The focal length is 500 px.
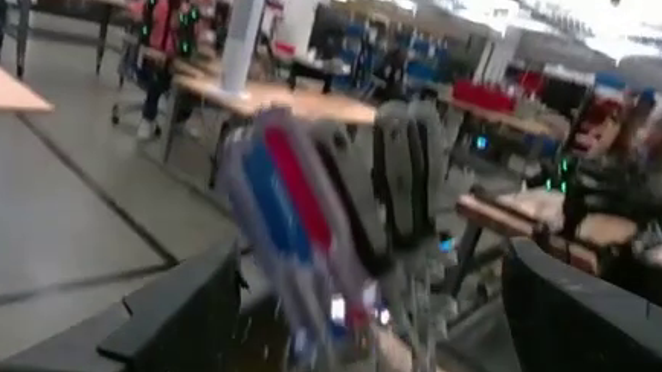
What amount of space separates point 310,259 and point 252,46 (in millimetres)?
3112

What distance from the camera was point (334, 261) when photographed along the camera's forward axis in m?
0.22

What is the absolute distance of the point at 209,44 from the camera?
12.249 ft

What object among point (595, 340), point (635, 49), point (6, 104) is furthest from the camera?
point (635, 49)

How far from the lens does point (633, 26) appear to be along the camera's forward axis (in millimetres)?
4671

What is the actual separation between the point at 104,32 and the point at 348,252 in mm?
5830

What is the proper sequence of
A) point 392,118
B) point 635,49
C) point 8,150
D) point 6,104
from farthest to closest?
point 635,49 → point 8,150 → point 6,104 → point 392,118

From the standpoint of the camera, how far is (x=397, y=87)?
17.794ft

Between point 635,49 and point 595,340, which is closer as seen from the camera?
point 595,340

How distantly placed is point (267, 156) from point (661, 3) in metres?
5.59

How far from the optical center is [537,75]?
5053 mm

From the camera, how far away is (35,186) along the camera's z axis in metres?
2.85

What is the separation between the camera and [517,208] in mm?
2032

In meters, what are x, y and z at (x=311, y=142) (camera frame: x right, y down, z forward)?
(-0.008, -0.019, 0.219)

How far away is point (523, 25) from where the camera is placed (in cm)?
504.0

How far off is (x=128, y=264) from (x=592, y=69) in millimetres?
4643

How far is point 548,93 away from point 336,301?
17.650ft

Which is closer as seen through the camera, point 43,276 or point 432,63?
point 43,276

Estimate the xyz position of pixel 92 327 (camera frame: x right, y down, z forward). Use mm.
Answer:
(-32, 19, 65)

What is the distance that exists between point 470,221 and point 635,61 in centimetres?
385.0

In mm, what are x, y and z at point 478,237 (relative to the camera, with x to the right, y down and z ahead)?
(619, 214, 2085)

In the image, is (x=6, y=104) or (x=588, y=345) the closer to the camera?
(x=588, y=345)

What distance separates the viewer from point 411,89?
17.830ft
